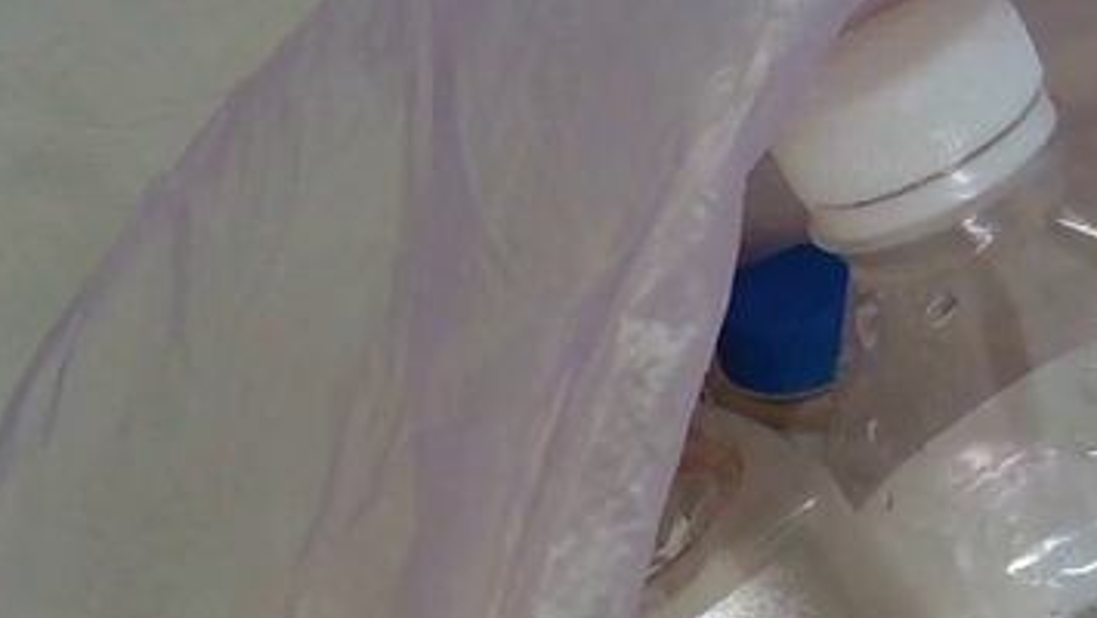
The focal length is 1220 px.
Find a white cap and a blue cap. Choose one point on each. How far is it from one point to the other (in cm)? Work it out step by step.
White cap: pixel (931, 109), depth ≈ 14.0 cm
Blue cap: pixel (786, 307), depth ≈ 18.0 cm
Offset across the image ≈ 2.0 cm
Depth offset = 18.0 - 14.0 = 4.0 cm
Distance = √(offset across the image² + depth offset²) = √(2.0² + 4.0²) = 4.5 cm
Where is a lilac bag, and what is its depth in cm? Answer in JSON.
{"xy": [180, 579], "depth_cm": 34.7}
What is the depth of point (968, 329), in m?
0.156
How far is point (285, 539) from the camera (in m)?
0.336
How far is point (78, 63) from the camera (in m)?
0.390
